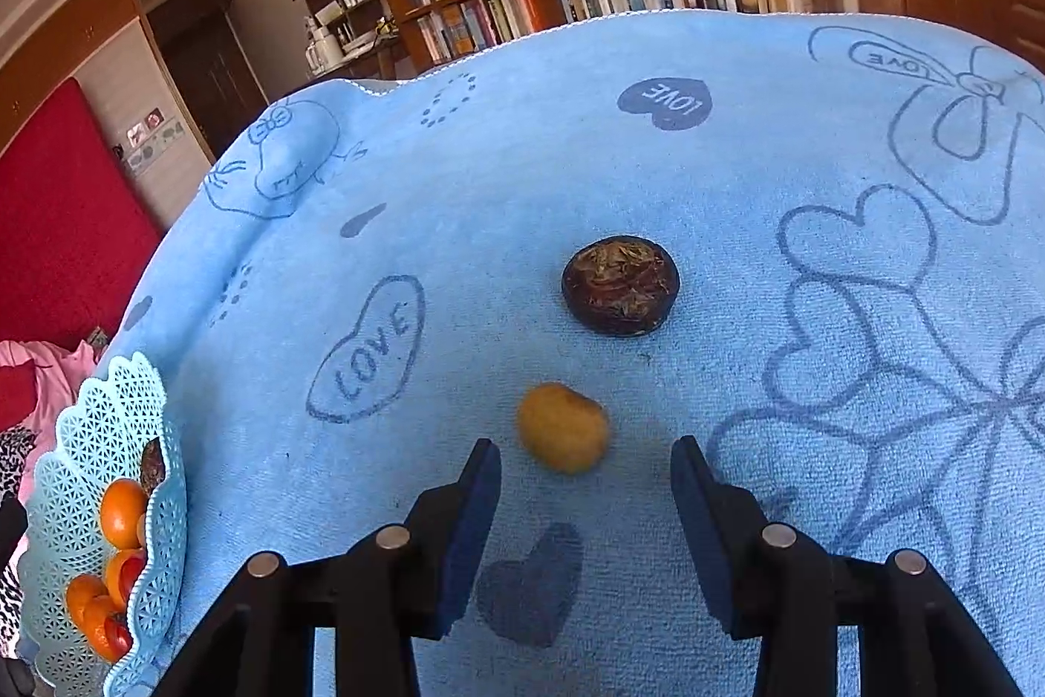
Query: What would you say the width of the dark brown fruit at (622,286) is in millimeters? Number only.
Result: 41
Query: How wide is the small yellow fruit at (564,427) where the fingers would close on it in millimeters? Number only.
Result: 29
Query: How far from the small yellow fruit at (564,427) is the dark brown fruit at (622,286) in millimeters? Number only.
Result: 54
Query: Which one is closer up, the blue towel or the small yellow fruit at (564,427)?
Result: small yellow fruit
